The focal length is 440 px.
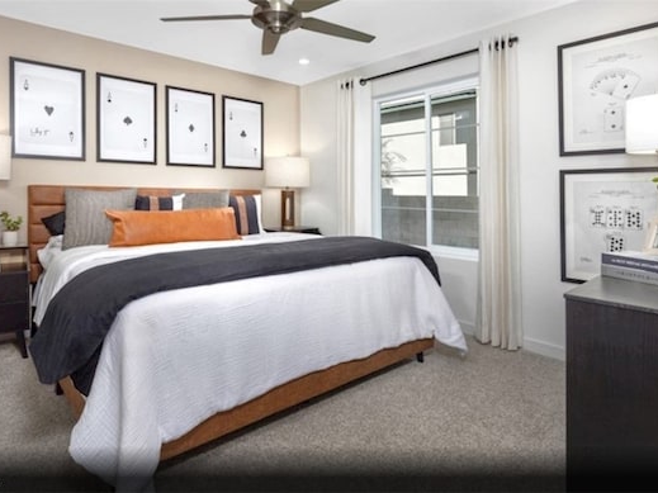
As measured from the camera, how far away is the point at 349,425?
6.96ft

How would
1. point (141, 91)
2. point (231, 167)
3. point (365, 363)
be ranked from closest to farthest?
point (365, 363)
point (141, 91)
point (231, 167)

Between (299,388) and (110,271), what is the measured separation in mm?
1045

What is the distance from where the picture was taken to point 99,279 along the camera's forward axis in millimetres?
1769

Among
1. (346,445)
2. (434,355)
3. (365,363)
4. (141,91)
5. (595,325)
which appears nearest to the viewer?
(595,325)

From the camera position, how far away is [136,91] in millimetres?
3837

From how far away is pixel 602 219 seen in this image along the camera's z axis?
2940mm

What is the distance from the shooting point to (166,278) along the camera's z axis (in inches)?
68.8

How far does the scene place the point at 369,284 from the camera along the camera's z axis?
250cm

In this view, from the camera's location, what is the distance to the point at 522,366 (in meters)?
2.96

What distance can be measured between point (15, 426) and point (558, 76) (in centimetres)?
383

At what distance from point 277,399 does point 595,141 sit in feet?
8.49

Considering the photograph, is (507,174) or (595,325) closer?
(595,325)

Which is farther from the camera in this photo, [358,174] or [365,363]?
[358,174]

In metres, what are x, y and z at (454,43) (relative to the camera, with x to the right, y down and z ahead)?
(1.04, -1.69, 3.69)

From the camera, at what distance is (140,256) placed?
7.37 feet

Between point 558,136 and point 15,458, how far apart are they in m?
3.59

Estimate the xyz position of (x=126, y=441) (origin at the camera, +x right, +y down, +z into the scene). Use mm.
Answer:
(-692, 665, 1462)

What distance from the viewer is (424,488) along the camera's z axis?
170 centimetres

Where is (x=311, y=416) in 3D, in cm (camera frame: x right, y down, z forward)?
(-9, 85, 219)

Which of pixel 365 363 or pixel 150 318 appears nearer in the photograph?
pixel 150 318

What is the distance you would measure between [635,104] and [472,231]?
1.71 metres

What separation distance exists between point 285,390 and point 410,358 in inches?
45.9
